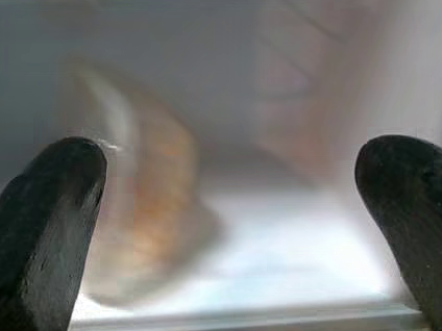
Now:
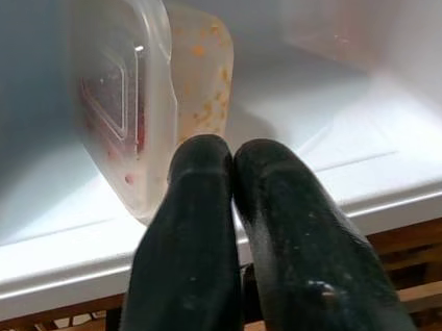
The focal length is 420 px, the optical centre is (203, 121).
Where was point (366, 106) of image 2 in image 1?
[308, 218]
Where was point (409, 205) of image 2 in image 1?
[319, 322]
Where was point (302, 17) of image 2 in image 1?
[272, 123]
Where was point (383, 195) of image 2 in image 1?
[299, 308]
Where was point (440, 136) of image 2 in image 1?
[360, 262]
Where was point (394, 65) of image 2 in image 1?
[336, 186]
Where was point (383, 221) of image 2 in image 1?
out of view
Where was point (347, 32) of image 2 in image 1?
[307, 145]
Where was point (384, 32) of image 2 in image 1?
[332, 156]
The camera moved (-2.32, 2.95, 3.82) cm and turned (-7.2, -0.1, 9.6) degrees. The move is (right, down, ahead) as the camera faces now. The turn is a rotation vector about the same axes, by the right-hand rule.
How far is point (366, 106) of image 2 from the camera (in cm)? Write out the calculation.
In image 1: (308, 218)
Lens distortion: small
Corrected for the turn = (308, 218) rotated by (7.2, 0.1, -9.6) degrees = (317, 146)
Disparity in x = 317 - 366 = -49 px
Pixels from centre = 317 - 203 = 114 px
Depth = (focal length * move right - pixels from centre * move ahead) / disparity = (420 * (-2.32) - 114 * 3.82) / (-49) = (-974.4 - 435.48) / (-49) = -1409.88 / (-49) = 28.8 cm
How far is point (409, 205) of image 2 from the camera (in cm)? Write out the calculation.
In image 1: (319, 322)
Lens distortion: small
Corrected for the turn = (319, 322) rotated by (7.2, 0.1, -9.6) degrees = (341, 240)
Disparity in x = 341 - 409 = -68 px
Pixels from centre = 341 - 203 = 138 px
Depth = (focal length * move right - pixels from centre * move ahead) / disparity = (420 * (-2.32) - 138 * 3.82) / (-68) = (-974.4 - 527.16) / (-68) = -1501.56 / (-68) = 22.1 cm
